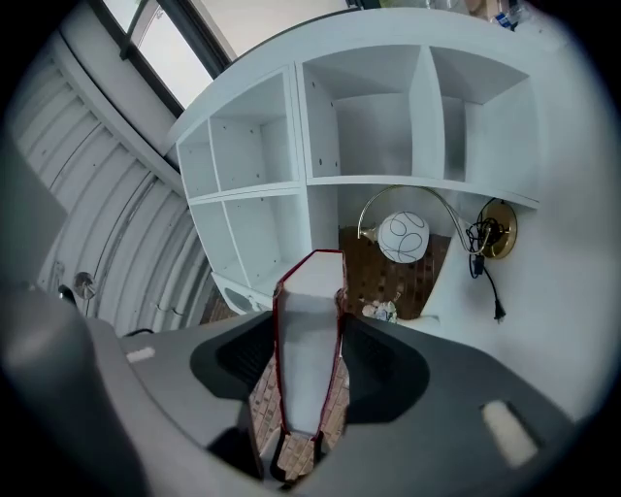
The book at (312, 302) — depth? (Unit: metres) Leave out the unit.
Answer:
0.087
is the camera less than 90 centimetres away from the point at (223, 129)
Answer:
yep
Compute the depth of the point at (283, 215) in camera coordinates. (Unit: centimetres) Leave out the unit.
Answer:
66.3
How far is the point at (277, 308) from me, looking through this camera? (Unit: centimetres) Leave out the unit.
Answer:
9.0
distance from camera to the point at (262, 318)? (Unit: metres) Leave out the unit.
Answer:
0.079
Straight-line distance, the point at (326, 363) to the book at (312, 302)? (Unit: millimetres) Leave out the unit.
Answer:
50
